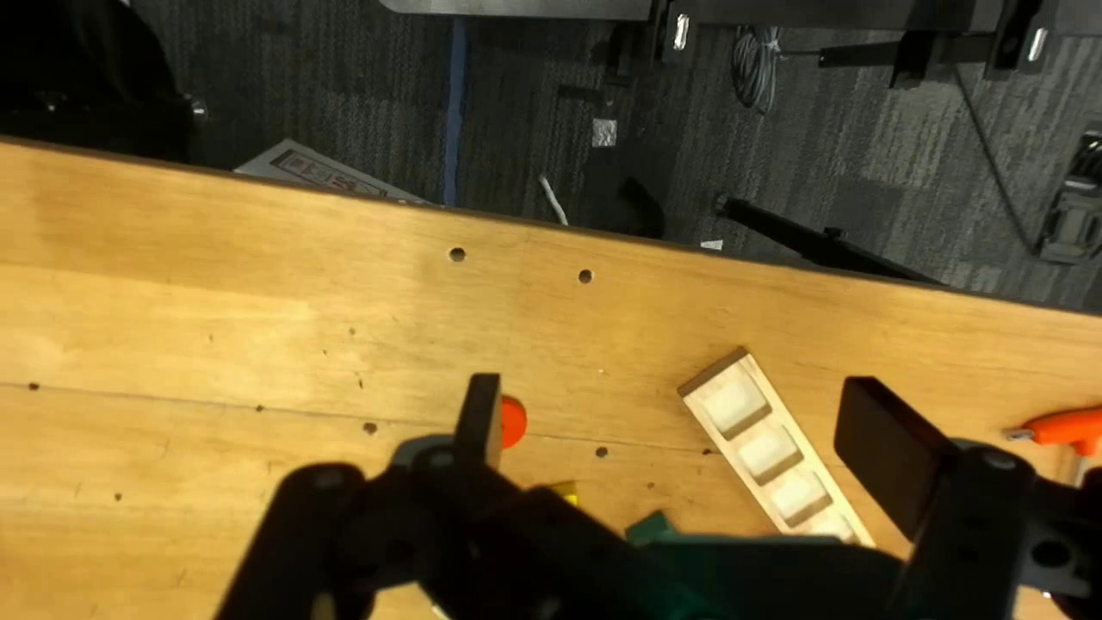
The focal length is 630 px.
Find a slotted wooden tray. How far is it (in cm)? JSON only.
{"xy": [806, 461], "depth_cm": 45.4}
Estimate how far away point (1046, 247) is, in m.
1.48
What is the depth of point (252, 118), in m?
1.16
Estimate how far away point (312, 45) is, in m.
1.13
